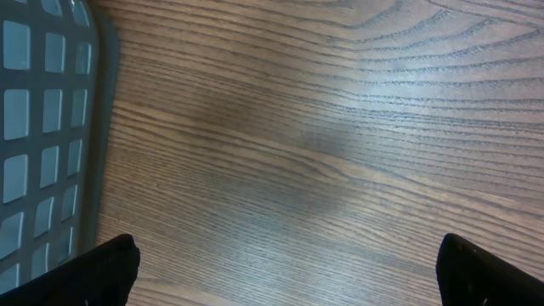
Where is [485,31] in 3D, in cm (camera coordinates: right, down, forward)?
(14.9, -8.6, 19.1)

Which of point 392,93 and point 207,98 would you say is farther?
point 207,98

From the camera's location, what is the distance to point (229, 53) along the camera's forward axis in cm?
21.9

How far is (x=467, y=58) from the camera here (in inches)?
7.72

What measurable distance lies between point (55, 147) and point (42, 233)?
59 mm

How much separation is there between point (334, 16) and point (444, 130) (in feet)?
0.391

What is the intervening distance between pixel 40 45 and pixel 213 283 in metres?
0.227

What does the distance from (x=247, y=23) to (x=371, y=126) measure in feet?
0.407

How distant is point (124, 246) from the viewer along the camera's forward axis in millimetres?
86

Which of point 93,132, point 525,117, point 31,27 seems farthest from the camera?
point 93,132

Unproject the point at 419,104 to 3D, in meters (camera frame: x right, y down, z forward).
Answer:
(0.110, -0.037, 0.207)

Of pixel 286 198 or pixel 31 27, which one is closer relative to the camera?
pixel 31 27

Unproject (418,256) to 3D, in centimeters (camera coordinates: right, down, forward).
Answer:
(12.2, 8.6, 23.0)

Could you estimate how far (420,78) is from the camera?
0.666 ft

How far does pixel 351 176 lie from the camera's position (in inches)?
8.83

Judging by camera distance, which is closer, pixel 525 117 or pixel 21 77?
pixel 21 77

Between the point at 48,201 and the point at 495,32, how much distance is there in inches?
12.77

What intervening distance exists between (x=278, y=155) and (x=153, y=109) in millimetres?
115

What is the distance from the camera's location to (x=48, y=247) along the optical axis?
192 mm

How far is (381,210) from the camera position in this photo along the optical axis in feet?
0.743

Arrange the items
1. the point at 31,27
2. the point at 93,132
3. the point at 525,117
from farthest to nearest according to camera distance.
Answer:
the point at 93,132, the point at 525,117, the point at 31,27

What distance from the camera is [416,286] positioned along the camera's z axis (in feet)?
0.772

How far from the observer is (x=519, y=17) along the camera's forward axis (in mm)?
187
